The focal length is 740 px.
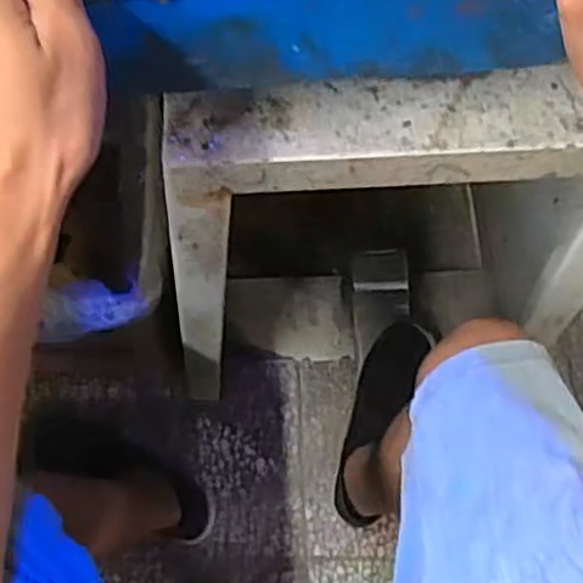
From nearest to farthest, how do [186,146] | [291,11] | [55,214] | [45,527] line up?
[55,214] → [291,11] → [186,146] → [45,527]

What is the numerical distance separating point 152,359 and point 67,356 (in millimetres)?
123

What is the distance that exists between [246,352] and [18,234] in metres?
0.791

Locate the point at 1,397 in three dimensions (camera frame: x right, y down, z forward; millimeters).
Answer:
(-107, 38, 270)

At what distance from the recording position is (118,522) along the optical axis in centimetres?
75.4

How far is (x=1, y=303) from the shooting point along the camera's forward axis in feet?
0.866

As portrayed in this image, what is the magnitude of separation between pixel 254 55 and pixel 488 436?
294 millimetres

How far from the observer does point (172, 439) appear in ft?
3.375

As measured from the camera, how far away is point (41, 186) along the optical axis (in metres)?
0.269

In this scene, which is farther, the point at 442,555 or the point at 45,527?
the point at 45,527

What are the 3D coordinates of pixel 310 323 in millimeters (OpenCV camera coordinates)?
(25, 41, 1053)

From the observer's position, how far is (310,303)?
1.055 m

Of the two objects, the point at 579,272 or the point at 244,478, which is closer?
the point at 579,272

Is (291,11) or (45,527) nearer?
(291,11)

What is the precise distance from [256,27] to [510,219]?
78.3cm

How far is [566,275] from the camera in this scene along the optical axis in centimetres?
61.5

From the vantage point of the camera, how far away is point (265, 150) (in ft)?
1.339

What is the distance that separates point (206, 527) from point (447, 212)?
1.809 feet

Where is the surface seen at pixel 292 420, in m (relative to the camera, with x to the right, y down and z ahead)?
(-0.002, 0.170, 1.037)

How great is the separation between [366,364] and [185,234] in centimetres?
54.1

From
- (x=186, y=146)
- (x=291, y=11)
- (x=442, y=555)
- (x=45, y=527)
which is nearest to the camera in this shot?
(x=291, y=11)

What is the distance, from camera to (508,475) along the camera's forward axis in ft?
1.606

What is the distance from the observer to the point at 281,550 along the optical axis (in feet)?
3.238
